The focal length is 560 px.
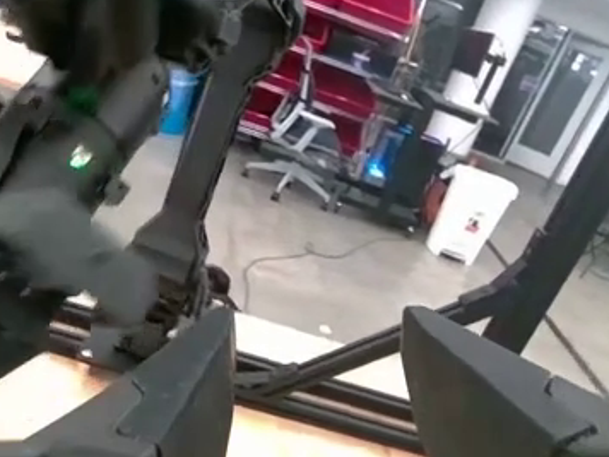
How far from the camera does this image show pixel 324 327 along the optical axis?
99.93 inches

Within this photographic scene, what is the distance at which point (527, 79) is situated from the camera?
5.02 m

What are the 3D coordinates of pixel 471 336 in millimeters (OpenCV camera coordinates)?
(27, 18, 91)

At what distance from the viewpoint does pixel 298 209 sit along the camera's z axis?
3845mm

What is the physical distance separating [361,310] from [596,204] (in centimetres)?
234.0

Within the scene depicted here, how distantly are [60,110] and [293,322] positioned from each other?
91.21 inches

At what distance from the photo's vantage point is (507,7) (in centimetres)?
484.6

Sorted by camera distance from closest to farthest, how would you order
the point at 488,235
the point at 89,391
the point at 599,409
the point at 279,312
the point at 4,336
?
the point at 599,409 → the point at 4,336 → the point at 89,391 → the point at 279,312 → the point at 488,235

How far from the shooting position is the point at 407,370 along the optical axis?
0.10m

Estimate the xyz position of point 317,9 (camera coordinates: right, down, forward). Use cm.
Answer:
(8.8, -161.5, 412.7)

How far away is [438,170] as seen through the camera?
4.09m

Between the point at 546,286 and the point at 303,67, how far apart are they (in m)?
3.77

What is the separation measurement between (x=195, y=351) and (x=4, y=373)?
15.5 cm

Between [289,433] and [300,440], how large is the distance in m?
0.01

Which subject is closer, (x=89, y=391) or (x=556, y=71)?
(x=89, y=391)

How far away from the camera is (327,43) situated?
4.24 m

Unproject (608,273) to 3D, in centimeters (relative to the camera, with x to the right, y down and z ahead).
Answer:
(271.9, 40.4, 509.9)

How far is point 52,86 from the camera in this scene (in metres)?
0.23

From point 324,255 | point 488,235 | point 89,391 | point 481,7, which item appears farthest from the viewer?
point 481,7

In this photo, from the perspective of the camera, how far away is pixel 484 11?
4833mm

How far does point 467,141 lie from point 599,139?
3653 millimetres

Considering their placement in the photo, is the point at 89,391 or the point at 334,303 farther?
the point at 334,303

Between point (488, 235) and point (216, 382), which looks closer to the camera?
point (216, 382)
